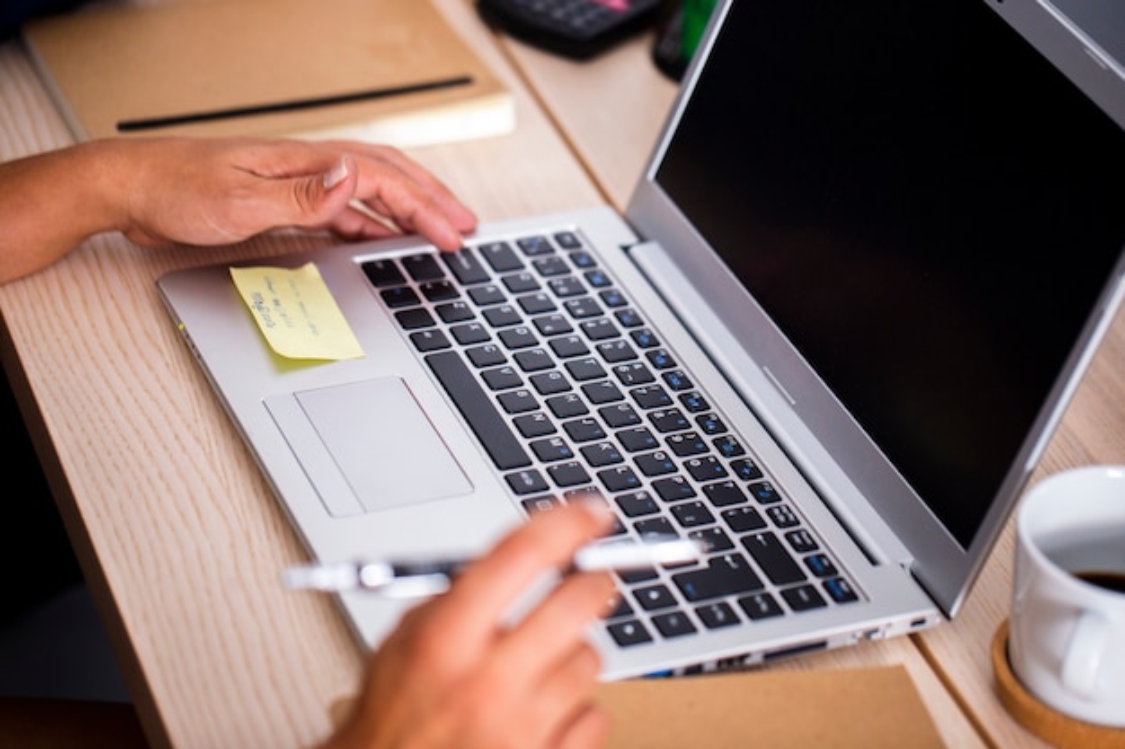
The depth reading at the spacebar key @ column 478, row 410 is 40.0 inches.
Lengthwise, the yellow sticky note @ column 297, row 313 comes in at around 2.7 inches.
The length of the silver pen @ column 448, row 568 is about 6.2 inches.
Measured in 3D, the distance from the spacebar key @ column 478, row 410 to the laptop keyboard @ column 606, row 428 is 2.2 inches.
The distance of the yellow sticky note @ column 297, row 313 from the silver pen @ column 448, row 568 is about 7.9 inches.
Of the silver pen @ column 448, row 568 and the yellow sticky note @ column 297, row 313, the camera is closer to the silver pen.
